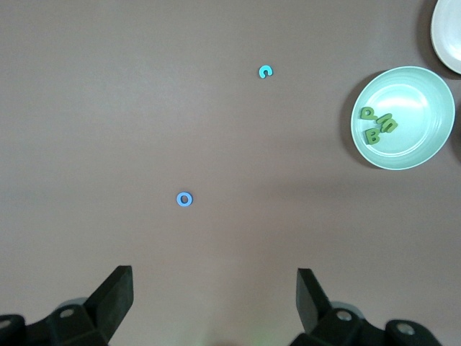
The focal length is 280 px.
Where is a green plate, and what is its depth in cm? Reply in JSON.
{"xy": [410, 93], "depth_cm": 54.4}
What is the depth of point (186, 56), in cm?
54.6
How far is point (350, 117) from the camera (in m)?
0.563
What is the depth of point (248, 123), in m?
0.571
